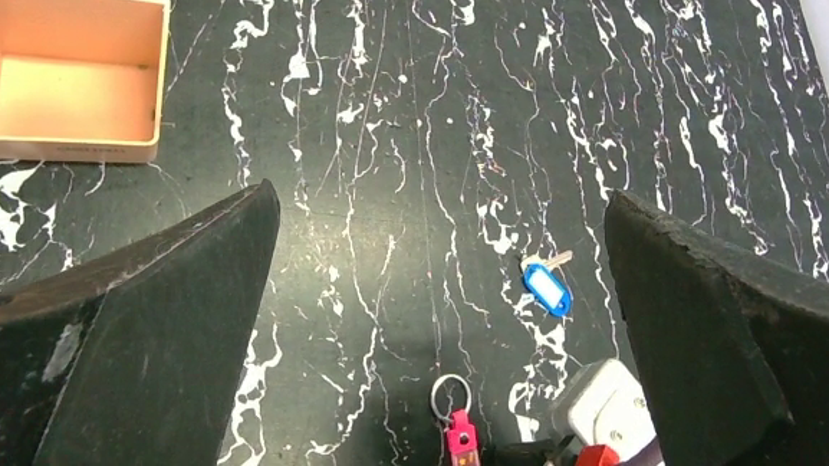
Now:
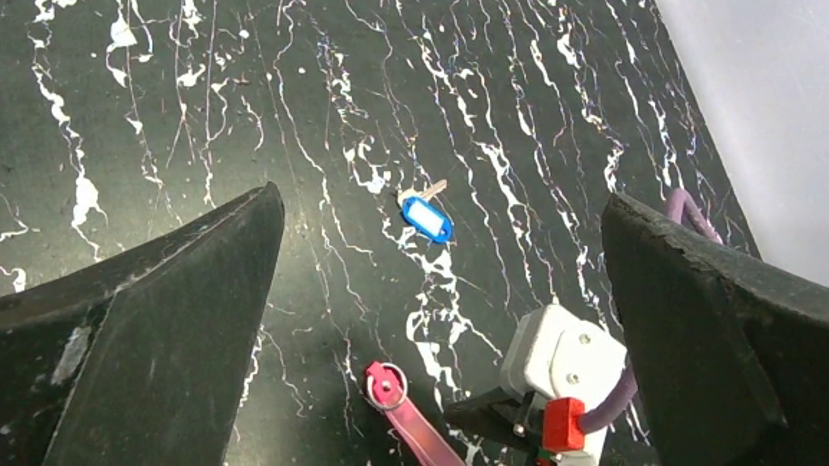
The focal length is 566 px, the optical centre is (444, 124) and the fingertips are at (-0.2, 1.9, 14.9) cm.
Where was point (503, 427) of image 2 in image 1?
out of view
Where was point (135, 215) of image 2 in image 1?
[282, 237]
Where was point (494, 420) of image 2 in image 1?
out of view
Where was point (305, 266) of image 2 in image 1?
[423, 315]
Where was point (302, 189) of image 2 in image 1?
[432, 238]
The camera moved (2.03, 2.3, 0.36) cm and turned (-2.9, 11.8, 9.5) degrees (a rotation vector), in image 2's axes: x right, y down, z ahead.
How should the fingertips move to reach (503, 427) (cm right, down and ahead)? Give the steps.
In image 1: out of view, so can't triangulate
Estimated depth ~ 34.7 cm
Right of the camera ~ 3.6 cm
Down from the camera ~ 18.8 cm
From the fingertips = (right, down, depth) - fingertips = (3.6, 18.8, 34.7) - (-0.2, 1.9, 14.9) = (3.8, 16.9, 19.8) cm
If I closed now, would that point be between the fingertips? no
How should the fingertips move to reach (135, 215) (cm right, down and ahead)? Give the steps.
In image 1: (282, 237)
Lens distortion: small
Without the rotation = (282, 237) rotated by (2.9, -11.8, -9.5) degrees = (170, 252)
Disparity in y = 252 - 215 = 37 px
Pixels from centre = 252 - 124 = 128 px
Depth = (focal length * move down - pixels from centre * move ahead) / disparity = (566 * 2.3 - 128 * 0.36) / 37 = (1301.8 - 46.08) / 37 = 1255.72 / 37 = 33.9 cm
Right of the camera ~ -18.8 cm
Down from the camera ~ 5.4 cm
From the fingertips = (right, down, depth) - fingertips = (-18.8, 5.4, 33.9) - (-0.2, 1.9, 14.9) = (-18.6, 3.5, 19.0) cm
If I closed now, would that point be between the fingertips? no
